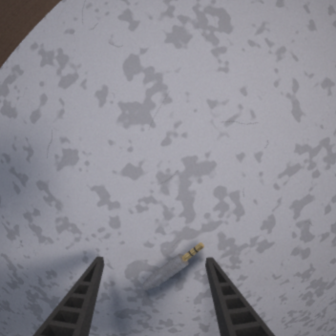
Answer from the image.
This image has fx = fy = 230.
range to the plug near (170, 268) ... 121mm
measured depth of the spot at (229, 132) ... 109mm
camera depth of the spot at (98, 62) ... 102mm
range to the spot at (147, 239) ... 125mm
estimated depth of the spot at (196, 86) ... 104mm
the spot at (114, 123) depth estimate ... 109mm
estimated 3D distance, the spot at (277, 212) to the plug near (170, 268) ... 67mm
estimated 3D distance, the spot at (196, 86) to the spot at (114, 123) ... 43mm
